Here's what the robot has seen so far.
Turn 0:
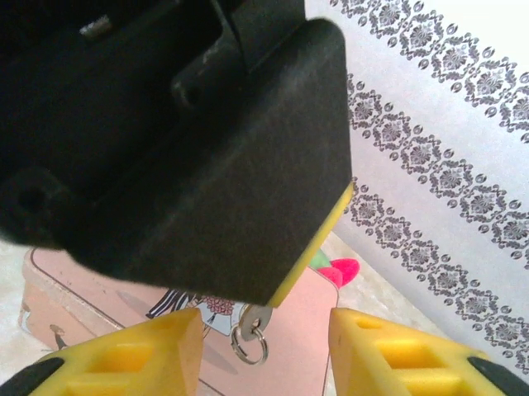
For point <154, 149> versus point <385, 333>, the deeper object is point <385, 333>.
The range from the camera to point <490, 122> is 19 inches.
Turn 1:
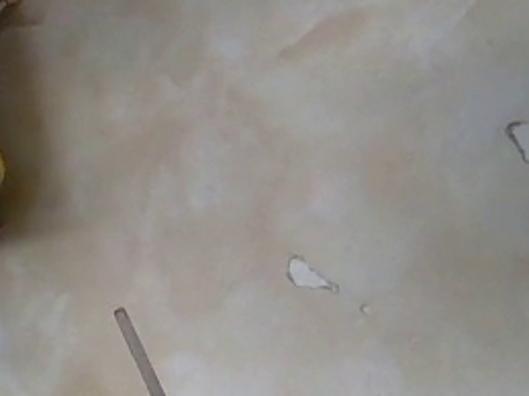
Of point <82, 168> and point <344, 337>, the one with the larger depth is point <82, 168>.
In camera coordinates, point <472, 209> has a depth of 6 inches.
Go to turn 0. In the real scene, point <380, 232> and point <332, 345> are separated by 21 inches, point to point.
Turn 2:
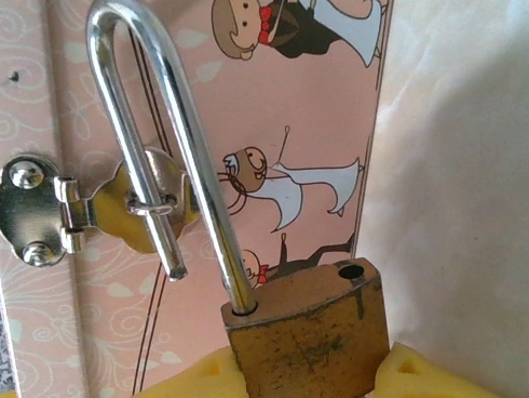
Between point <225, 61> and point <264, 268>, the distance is 2 inches.
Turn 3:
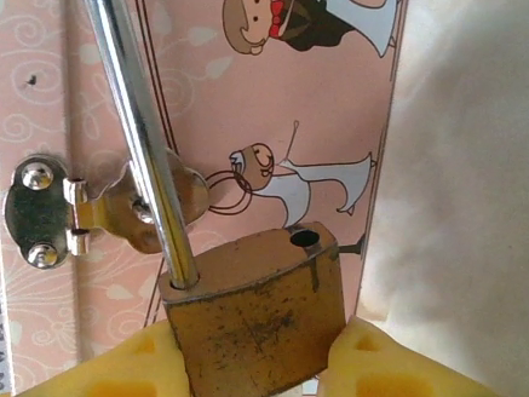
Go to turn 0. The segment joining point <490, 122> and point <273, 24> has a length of 21 inches.
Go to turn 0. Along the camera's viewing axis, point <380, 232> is 23 inches out.
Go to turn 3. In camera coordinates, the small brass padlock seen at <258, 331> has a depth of 3 inches.
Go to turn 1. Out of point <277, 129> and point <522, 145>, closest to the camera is point <522, 145>.
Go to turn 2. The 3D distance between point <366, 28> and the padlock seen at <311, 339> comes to 3 inches.
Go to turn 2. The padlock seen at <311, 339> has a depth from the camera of 3 inches.
